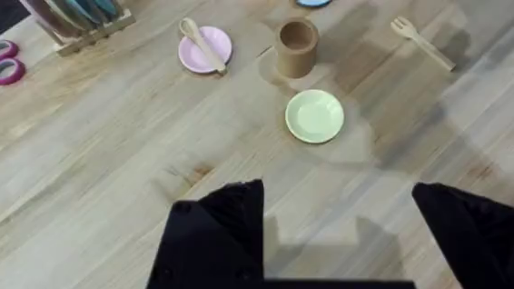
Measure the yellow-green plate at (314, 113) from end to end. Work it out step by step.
Actual span ≈ 7.9 cm
Endpoints: (285, 116), (343, 116)
Apparent span = 343 − 285 = 58 px
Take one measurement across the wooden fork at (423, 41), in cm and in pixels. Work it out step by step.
Actual span ≈ 11.2 cm
Endpoints: (394, 20), (455, 66)
Apparent span = √((455 − 394)² + (66 − 20)²) = 76 px
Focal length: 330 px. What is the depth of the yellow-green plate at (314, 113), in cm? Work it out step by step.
Depth = focal length × actual span ÷ apparent span = 330 × 7.9 ÷ 58 = 44.9 cm
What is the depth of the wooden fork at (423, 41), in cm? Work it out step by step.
Depth = focal length × actual span ÷ apparent span = 330 × 11.2 ÷ 76 = 48.6 cm
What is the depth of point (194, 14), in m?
0.525
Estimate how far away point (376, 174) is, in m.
0.436
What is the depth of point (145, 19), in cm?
52.6
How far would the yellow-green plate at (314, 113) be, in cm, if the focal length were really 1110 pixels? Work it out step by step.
Depth = focal length × actual span ÷ apparent span = 1110 × 7.9 ÷ 58 = 151.2 cm
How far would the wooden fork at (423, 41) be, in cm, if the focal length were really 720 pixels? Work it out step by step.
Depth = focal length × actual span ÷ apparent span = 720 × 11.2 ÷ 76 = 106.1 cm
